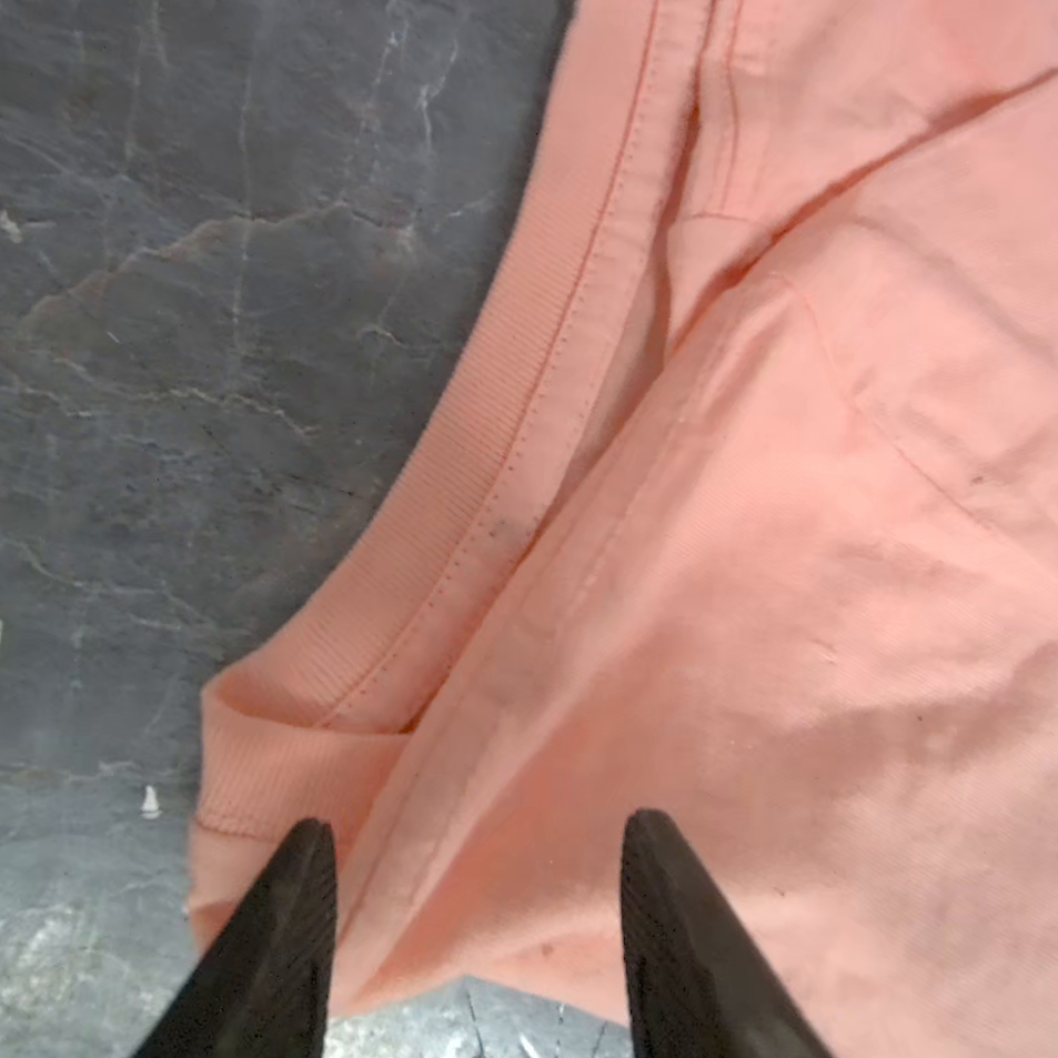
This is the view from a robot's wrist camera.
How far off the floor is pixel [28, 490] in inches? 0.0 inches
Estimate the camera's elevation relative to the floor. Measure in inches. 4.9 inches
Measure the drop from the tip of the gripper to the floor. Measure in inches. 1.3 inches
